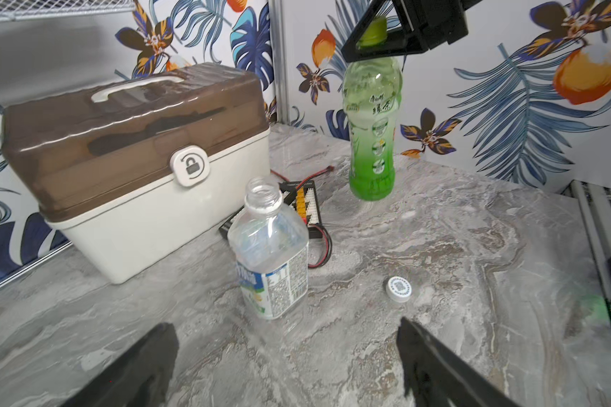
**Question:** If you rotated this photo by 180 degrees, would the white cap at 398,288 be the higher of the two, compared with the green bottle at 372,80? Return JSON.
**Answer:** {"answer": "yes"}

**Question:** After mirroring the image left-to-right, which would appear higher, the white cap at 398,288 or the green bottle at 372,80? Return JSON.
**Answer:** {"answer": "the green bottle"}

